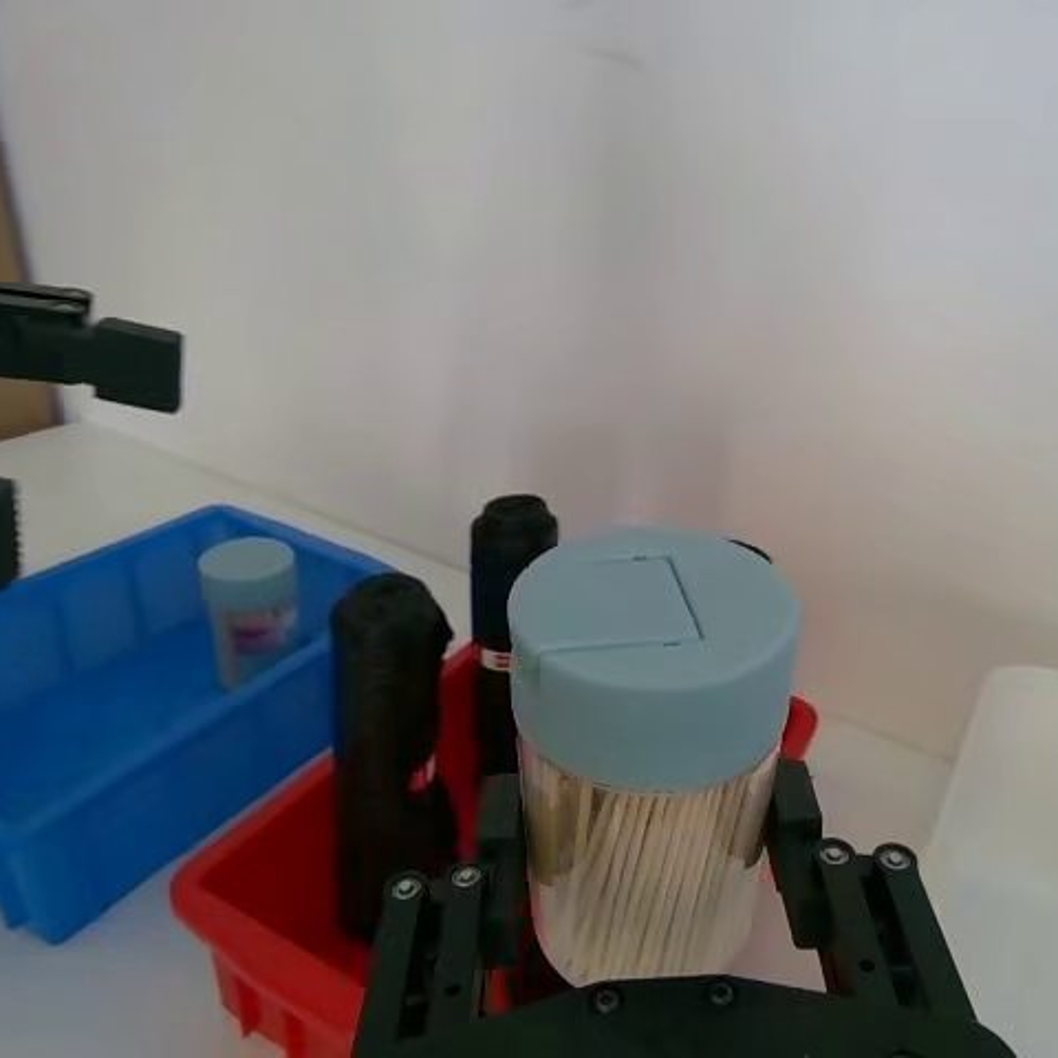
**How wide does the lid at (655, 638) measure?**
4.4 cm

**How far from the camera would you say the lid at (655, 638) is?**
13.3 cm

